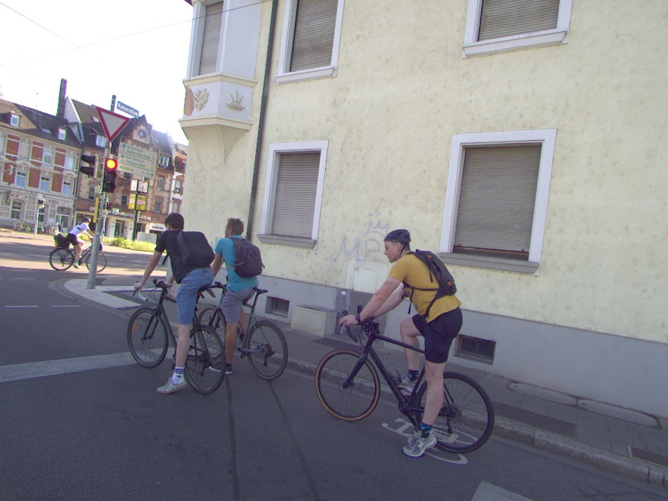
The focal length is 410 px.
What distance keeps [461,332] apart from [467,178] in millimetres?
4015

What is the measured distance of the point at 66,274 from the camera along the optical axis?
12.8m

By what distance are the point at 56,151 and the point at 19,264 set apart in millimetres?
48130

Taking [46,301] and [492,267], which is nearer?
[492,267]

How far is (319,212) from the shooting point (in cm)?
816

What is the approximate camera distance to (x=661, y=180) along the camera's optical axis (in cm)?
535

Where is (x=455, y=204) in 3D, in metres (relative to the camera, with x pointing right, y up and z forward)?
(2.00, 0.72, 6.74)

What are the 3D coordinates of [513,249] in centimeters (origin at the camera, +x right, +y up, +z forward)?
(280, 2, 637)

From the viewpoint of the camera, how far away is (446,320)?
137 inches

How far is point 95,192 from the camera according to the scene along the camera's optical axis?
2262 inches

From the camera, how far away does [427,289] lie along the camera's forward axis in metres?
3.50

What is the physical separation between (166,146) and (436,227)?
232ft

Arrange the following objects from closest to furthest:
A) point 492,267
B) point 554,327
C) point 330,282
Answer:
point 554,327 → point 492,267 → point 330,282

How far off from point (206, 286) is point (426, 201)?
4.16 m

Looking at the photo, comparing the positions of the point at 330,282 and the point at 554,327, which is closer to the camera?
the point at 554,327

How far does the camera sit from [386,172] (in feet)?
24.4

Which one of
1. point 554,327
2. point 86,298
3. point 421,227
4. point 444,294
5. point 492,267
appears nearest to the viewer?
point 444,294

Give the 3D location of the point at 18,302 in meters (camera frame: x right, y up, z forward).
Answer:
(-5.85, -0.92, 7.73)

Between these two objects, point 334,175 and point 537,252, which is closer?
point 537,252

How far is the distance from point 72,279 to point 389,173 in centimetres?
999

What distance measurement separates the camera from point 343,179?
7.91 metres

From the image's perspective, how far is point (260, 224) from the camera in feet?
29.5

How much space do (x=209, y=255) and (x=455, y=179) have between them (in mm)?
4279
